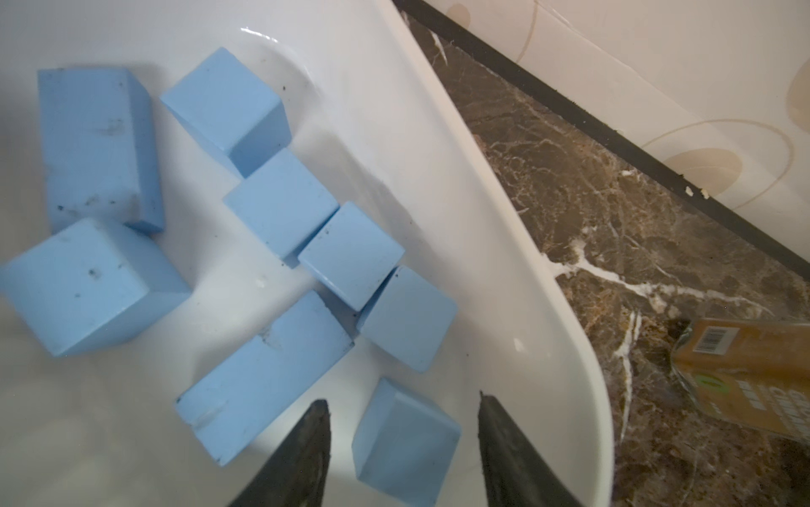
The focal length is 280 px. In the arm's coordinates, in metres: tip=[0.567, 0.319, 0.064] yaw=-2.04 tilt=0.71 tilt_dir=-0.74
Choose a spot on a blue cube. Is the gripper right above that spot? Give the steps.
Blue cube: pixel (403, 442)
Spot straight below the gripper: (388, 389)
Error right in the image ≈ 0.001 m
Error up in the image ≈ -0.011 m
Image right, in the arm's axes = (cos(yaw), sin(yaw)) = (cos(-2.04), sin(-2.04)) = (-0.452, -0.892)
Image up, in the arm's axes = (-sin(yaw), cos(yaw)) = (0.892, -0.452)
Move = error right × image right + error up × image up = 0.001 × (-0.452, -0.892) + (-0.011) × (0.892, -0.452) = (-0.010, 0.004) m
New position = tip + move = (0.567, 0.319) + (-0.010, 0.004) = (0.557, 0.323) m
Distance to move = √((-0.010)² + 0.004²) = 0.011 m
Lined up (within 0.02 m)? 0.011 < 0.02, so yes
